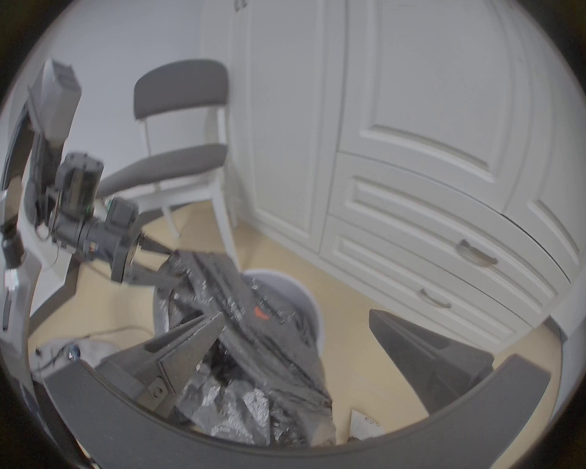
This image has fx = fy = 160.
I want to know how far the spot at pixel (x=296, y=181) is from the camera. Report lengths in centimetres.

The spot at pixel (x=296, y=181) sits about 48.7 centimetres away.

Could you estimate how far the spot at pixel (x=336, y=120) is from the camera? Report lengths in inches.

The spot at pixel (x=336, y=120) sits about 12.4 inches away.

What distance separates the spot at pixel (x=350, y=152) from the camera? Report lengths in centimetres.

33.5 centimetres, roughly.

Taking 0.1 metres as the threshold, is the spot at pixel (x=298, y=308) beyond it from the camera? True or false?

true

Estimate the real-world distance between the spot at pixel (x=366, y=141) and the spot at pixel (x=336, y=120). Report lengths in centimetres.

~8.7 centimetres

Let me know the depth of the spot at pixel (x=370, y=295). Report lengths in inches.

The spot at pixel (x=370, y=295) sits about 20.2 inches away.

